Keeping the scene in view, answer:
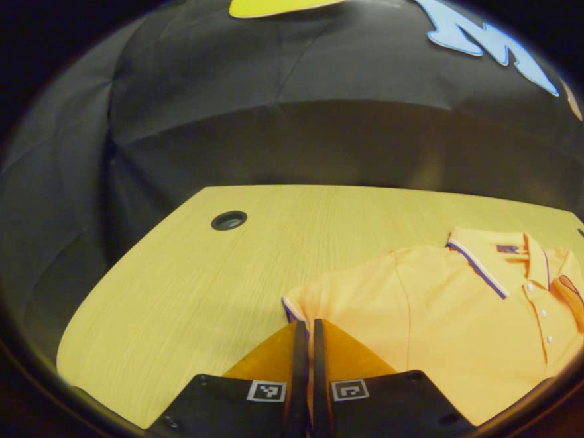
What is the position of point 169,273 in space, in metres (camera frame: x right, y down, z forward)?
(-0.145, 0.070, 0.210)

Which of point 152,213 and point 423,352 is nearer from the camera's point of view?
point 423,352

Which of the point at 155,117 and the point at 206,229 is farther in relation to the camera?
the point at 155,117

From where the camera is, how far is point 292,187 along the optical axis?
38.9 cm

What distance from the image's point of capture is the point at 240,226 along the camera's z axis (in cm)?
28.9

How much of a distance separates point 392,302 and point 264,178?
1.207 ft

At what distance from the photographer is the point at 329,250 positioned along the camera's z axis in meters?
0.232

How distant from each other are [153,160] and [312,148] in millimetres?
437

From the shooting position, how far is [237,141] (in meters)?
0.404

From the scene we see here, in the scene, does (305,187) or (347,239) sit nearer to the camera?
(347,239)

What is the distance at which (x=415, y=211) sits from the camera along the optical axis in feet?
0.929

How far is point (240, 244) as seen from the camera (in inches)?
9.95

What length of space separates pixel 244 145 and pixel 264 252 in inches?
11.04

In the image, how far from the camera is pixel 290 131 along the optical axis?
36.8cm

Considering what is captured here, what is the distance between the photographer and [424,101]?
0.866ft

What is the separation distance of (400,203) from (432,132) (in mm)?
173

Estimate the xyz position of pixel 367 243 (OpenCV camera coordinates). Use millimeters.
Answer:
(89, 32, 236)

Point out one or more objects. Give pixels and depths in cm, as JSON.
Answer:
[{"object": "wooden table", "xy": [195, 284], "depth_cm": 19.6}, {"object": "orange polo shirt", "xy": [467, 317], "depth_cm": 11.9}]
